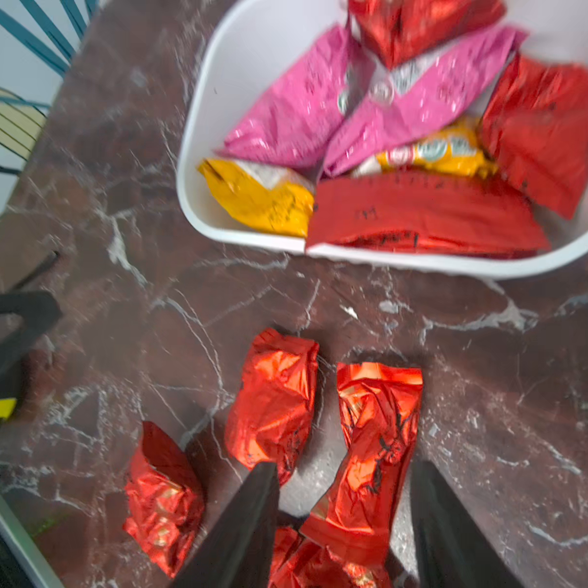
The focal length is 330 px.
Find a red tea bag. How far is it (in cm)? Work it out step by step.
Position in the image: (161, 488)
Edge pixels: (125, 488), (203, 512)
Size in the image = sqrt((203 - 125)^2 + (512 - 488)^2) = 82 px
Real size ≈ 5.4 cm
Distance = focal length * real size / size in the image = 330 * 5.4 / 82 = 21.7 cm
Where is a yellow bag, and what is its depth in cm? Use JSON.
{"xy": [266, 197], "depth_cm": 20.5}
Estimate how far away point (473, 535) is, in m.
0.066
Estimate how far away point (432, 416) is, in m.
0.200
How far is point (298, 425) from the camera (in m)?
0.206
